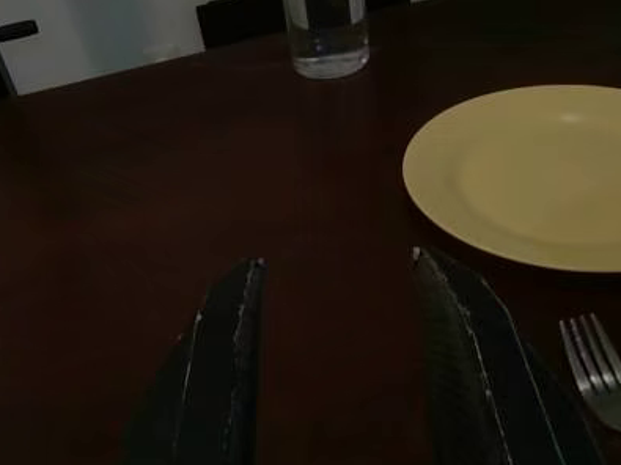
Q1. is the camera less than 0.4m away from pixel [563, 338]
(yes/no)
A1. Yes

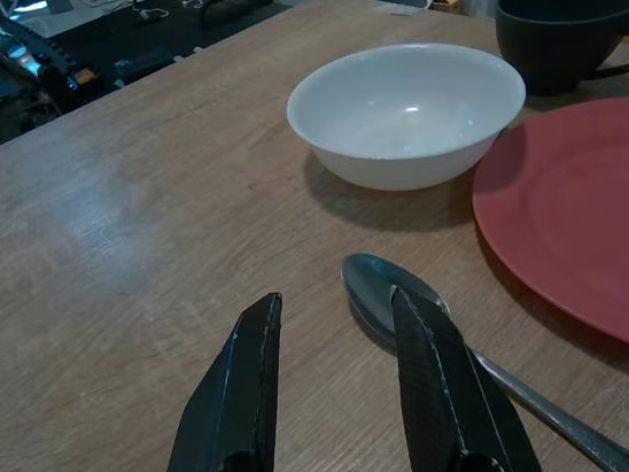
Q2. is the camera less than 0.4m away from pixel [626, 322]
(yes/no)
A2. Yes

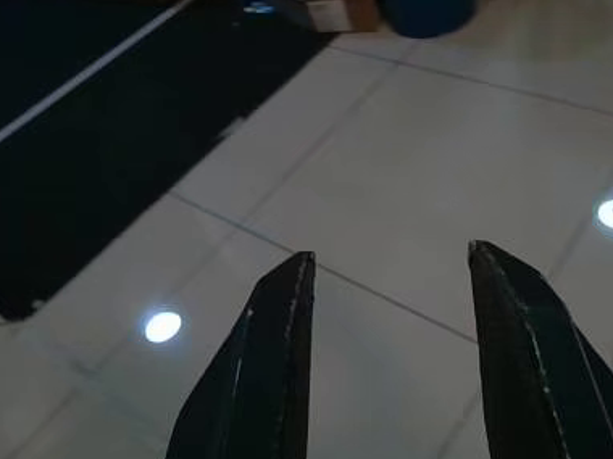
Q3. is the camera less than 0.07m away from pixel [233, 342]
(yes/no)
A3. No

